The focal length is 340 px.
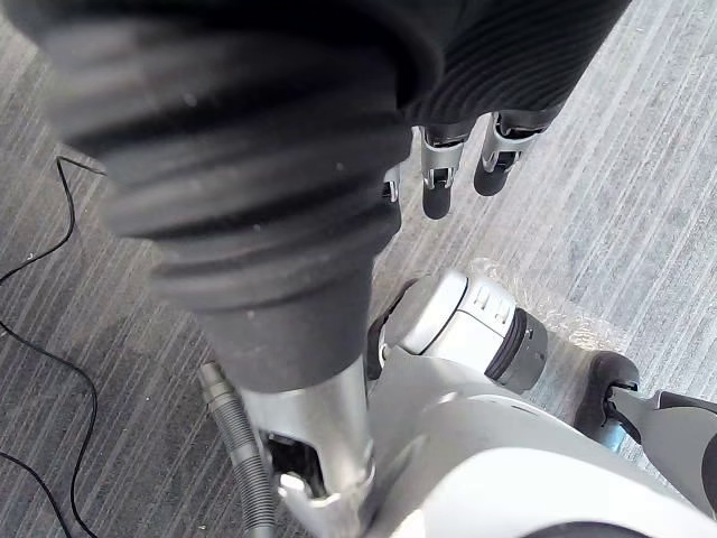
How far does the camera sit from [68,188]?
2.012ft

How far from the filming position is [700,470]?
321mm

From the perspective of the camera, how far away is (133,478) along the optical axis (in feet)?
2.03

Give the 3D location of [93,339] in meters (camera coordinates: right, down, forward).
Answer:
(-0.468, 0.102, 0.615)

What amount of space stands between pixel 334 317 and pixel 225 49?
42mm

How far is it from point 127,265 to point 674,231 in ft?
3.21

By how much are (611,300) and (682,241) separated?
0.546 feet

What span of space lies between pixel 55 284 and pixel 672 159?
112.9 cm

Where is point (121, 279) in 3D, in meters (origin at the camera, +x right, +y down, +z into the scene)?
(-0.415, -0.007, 0.612)

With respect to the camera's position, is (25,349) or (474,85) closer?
(474,85)

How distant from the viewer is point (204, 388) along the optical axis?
61.1cm

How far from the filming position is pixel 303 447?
2.82 inches

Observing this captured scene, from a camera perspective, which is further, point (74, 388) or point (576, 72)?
point (74, 388)

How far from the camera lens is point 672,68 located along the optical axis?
58.3cm

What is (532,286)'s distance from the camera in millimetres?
594

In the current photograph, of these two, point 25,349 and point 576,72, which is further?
point 25,349

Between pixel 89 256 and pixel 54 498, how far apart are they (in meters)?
0.46

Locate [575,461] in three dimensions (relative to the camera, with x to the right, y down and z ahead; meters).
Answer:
(0.064, 0.050, 0.096)

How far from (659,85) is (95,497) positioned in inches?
49.70

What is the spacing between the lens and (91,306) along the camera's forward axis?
0.61 metres

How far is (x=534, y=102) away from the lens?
10.1cm
